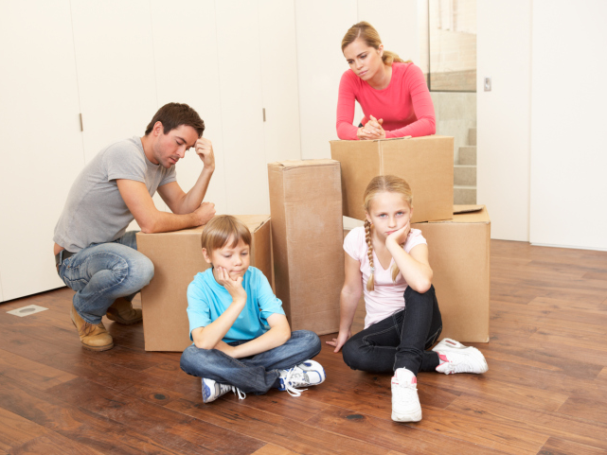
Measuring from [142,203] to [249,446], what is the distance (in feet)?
3.22

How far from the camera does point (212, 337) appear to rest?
1.63 metres

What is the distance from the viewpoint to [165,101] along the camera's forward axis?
366 cm

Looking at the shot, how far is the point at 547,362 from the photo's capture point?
1872 millimetres

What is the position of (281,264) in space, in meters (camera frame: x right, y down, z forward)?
(-0.08, 0.14, 2.20)

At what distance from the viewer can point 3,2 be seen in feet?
9.21

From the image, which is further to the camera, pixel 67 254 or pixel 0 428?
pixel 67 254

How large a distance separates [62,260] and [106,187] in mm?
356

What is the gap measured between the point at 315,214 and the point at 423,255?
20.1 inches

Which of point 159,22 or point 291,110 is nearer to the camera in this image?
point 159,22

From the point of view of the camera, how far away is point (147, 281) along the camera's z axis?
2.03 metres

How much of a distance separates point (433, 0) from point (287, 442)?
10.9 feet

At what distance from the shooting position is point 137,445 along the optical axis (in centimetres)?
147

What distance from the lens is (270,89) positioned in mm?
4438

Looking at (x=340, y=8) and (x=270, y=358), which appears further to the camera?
(x=340, y=8)

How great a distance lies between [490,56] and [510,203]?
947 millimetres

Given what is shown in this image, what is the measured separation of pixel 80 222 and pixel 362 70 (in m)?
1.29

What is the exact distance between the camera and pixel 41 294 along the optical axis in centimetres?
306

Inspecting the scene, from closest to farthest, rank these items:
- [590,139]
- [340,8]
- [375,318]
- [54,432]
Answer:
[54,432], [375,318], [590,139], [340,8]

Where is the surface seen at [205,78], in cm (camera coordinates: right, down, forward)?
(-68, -102, 393)

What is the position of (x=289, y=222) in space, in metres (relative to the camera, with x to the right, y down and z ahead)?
(-0.05, -0.02, 2.12)

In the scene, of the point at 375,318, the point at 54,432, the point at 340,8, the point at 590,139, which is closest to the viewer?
the point at 54,432

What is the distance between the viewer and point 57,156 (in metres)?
3.07
